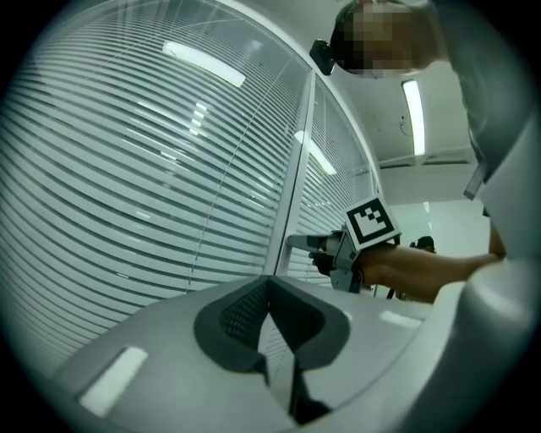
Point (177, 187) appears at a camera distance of 7 in.
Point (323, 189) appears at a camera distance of 17 in.
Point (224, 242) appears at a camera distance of 9 in.
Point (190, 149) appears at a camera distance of 7 in.
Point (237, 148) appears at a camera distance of 9 in.
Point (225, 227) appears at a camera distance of 9 in.
